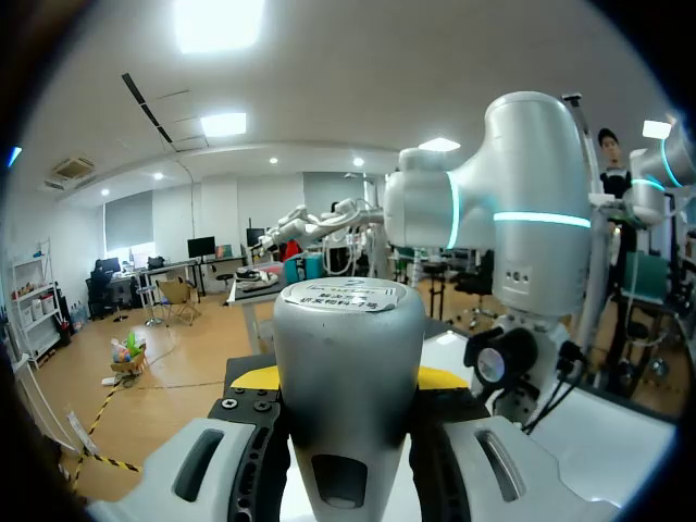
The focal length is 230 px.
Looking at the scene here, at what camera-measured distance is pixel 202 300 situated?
12.304 feet

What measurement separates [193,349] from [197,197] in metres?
3.405

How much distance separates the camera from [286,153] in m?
3.613

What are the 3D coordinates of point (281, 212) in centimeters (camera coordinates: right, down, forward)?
(-157.6, -123.1, 473.6)

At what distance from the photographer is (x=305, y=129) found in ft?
9.739

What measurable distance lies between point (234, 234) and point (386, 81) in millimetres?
3984

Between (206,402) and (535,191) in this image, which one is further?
(206,402)

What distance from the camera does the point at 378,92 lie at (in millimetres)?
2070

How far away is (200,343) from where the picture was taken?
7.024ft

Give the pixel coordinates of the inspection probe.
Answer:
(348, 327)

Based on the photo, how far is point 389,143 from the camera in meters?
3.737

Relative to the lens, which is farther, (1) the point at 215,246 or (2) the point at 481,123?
(1) the point at 215,246

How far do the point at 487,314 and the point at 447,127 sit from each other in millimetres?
2796

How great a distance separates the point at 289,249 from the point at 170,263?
2.714 metres

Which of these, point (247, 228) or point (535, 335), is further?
point (247, 228)

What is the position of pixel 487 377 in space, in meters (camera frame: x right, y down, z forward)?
(0.111, 0.090, 0.152)

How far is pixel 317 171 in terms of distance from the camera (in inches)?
192.99

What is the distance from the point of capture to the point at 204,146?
2651mm
